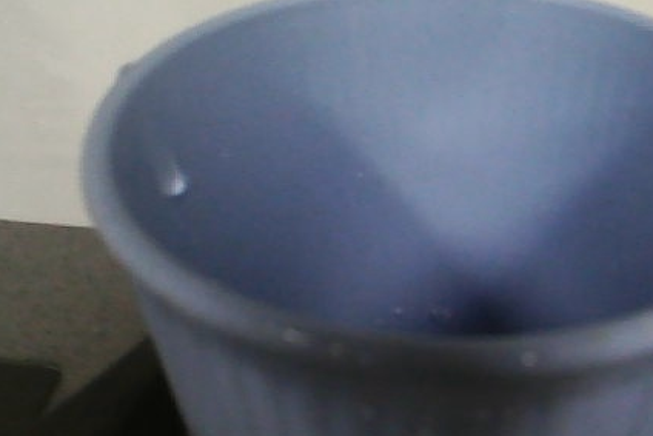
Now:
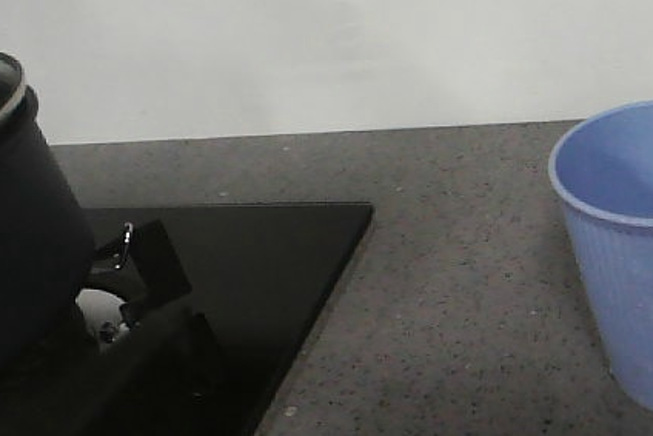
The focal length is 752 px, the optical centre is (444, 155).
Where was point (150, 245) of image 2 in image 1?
out of view
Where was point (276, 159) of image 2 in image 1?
out of view
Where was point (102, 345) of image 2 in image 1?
out of view
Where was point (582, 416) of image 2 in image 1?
out of view
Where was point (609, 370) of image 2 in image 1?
out of view
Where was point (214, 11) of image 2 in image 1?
out of view
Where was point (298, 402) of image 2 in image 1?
out of view
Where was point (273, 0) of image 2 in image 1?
out of view
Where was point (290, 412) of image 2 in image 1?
out of view
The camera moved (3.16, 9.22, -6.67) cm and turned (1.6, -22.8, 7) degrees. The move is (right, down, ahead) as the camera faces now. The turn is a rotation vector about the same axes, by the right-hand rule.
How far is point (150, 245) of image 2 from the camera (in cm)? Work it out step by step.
In image 1: out of view, so can't triangulate
Estimated depth ≈ 38.9 cm
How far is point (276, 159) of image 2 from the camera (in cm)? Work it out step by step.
In image 1: out of view, so can't triangulate
Estimated depth ≈ 55.8 cm
